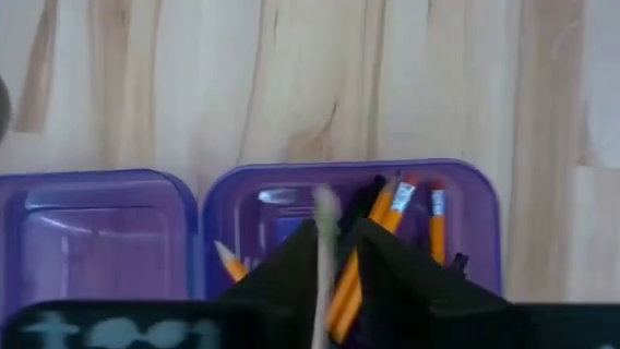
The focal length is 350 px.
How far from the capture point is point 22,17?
205 mm

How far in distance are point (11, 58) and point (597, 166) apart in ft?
1.113

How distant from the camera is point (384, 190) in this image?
180 mm

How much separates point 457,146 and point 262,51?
121mm

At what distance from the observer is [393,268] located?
0.072m

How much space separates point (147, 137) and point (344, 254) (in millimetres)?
128

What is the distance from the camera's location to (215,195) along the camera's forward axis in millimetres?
187

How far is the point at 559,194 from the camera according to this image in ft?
0.630

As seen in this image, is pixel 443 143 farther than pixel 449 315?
Yes

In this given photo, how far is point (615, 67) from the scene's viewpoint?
0.192 metres

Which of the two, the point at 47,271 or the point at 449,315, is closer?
the point at 449,315

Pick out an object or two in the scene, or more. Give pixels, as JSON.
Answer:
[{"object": "blurred pencil", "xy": [323, 260]}]

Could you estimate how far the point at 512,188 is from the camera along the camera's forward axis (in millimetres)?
193

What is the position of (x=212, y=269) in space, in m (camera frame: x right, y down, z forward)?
(-0.051, 0.050, 0.185)

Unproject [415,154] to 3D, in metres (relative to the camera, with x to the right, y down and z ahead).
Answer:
(0.058, -0.011, 0.196)

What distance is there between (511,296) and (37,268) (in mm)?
269

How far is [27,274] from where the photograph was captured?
0.203 metres
